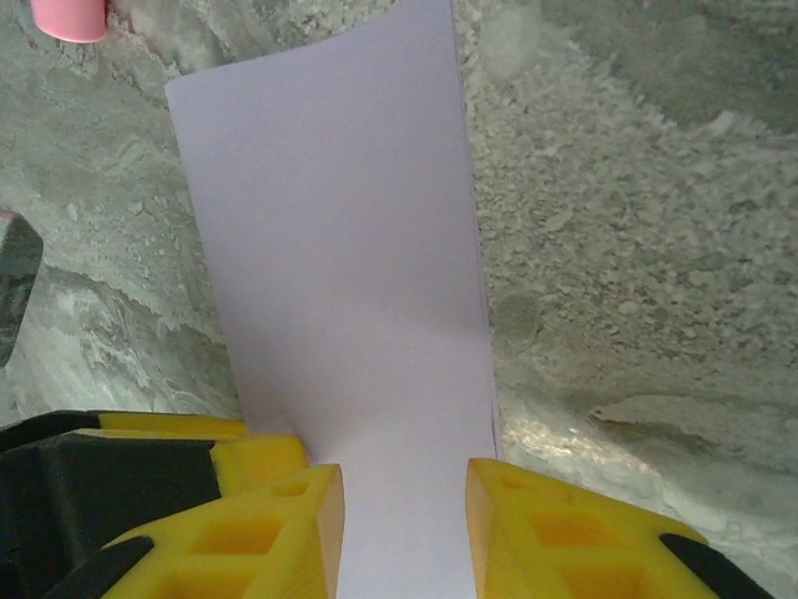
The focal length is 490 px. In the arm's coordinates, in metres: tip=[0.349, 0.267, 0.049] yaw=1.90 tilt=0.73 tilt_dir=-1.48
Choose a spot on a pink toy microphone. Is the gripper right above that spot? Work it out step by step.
Pink toy microphone: pixel (76, 21)
Where the gripper would land: (491, 420)
Offset right in the image ≈ -0.159 m
Offset up in the image ≈ 0.110 m
Image right, in the arm's axes = (cos(yaw), sin(yaw)) = (cos(1.90), sin(1.90)) = (-0.323, 0.946)
Image up, in the arm's axes = (-sin(yaw), cos(yaw)) = (-0.946, -0.323)
Move = offset right × image right + offset up × image up = -0.159 × (-0.323, 0.946) + 0.110 × (-0.946, -0.323) = (-0.053, -0.186) m
Goal = tip + move = (0.349, 0.267) + (-0.053, -0.186) = (0.296, 0.081) m
Length of the move = √((-0.053)² + (-0.186)²) = 0.193 m
Lined up (within 0.02 m)? 0.193 ≥ 0.02, so no
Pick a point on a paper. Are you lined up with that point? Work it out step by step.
Paper: pixel (326, 150)
Where the gripper would land: (491, 420)
Offset right in the image ≈ -0.049 m
Offset up in the image ≈ 0.063 m
Image right, in the arm's axes = (cos(yaw), sin(yaw)) = (cos(1.90), sin(1.90)) = (-0.323, 0.946)
Image up, in the arm's axes = (-sin(yaw), cos(yaw)) = (-0.946, -0.323)
Move = offset right × image right + offset up × image up = -0.049 × (-0.323, 0.946) + 0.063 × (-0.946, -0.323) = (-0.044, -0.067) m
Goal = tip + move = (0.349, 0.267) + (-0.044, -0.067) = (0.305, 0.200) m
Length of the move = √((-0.044)² + (-0.067)²) = 0.080 m
Lined up (within 0.02 m)? 0.080 ≥ 0.02, so no
